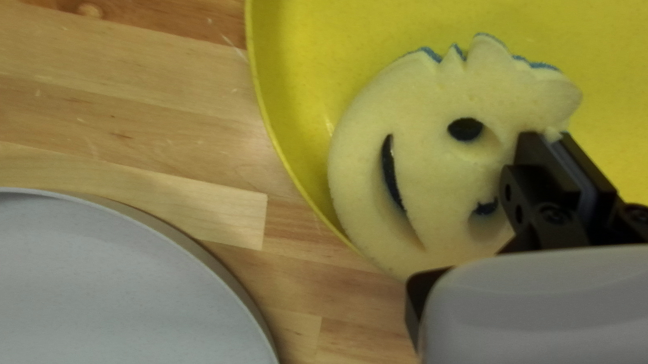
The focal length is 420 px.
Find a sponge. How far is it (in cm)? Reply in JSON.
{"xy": [415, 102], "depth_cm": 15.2}
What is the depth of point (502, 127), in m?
0.150
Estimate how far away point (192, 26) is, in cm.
19.3
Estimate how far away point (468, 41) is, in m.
0.188
